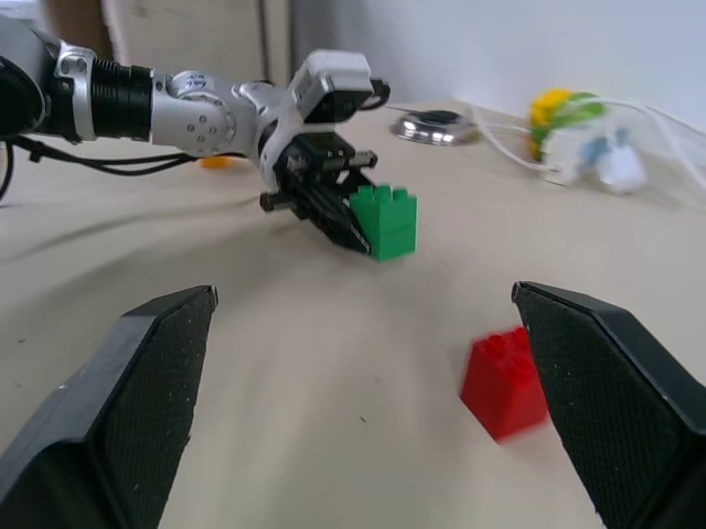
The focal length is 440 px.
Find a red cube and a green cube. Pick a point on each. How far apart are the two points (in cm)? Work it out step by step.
Red cube: at (503, 384), depth ≈ 19.4 cm
Green cube: at (384, 222), depth ≈ 31.1 cm
Gap in the image plane ≈ 9.5 cm
Depth gap = 31.1 - 19.4 = 11.7 cm
Total distance = √(gap in the image plane² + depth gap²) = √(9.5² + 11.7²) = 15.1 cm
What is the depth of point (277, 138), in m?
0.345
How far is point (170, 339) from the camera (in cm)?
7.7
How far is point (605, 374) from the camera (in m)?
0.070
